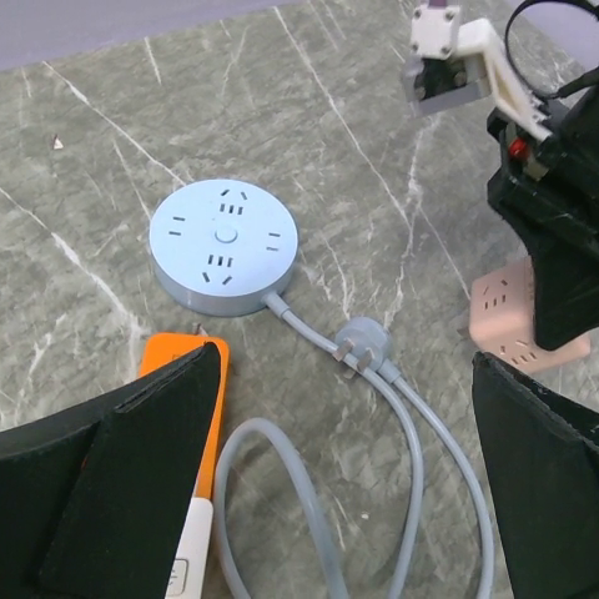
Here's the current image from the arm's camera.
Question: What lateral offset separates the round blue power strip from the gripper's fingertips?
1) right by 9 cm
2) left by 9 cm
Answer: 2

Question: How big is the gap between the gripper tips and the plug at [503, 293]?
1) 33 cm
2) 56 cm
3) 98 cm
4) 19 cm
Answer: 4

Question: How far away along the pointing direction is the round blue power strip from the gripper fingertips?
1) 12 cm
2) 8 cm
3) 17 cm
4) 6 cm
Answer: 3

